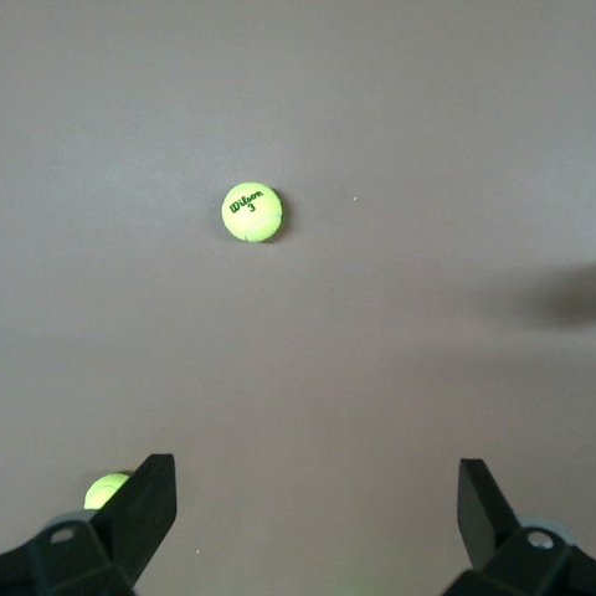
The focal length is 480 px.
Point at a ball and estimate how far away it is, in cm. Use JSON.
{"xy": [251, 205], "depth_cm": 54.0}
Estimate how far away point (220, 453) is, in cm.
64.9
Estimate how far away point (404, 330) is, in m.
0.620
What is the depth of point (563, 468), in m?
0.642
